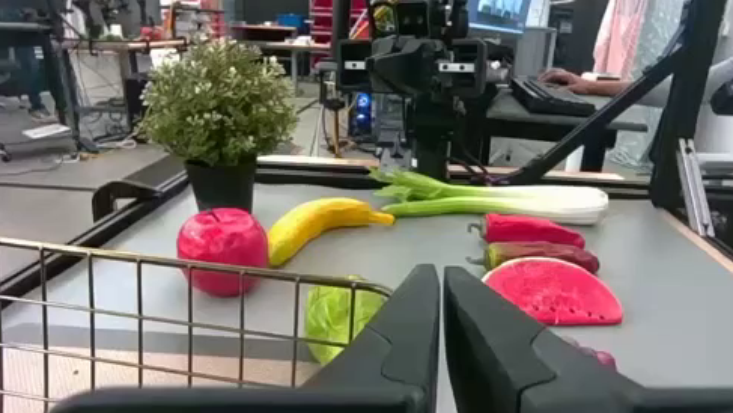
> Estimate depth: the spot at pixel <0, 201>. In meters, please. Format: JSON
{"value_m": 2.390}
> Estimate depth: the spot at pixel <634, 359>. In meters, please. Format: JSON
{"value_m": 0.307}
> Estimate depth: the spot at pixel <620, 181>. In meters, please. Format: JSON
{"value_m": 0.614}
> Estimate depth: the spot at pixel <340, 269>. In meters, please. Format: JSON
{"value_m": 0.407}
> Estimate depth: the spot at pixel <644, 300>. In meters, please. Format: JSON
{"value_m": 0.364}
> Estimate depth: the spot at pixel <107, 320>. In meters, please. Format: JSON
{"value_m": 0.349}
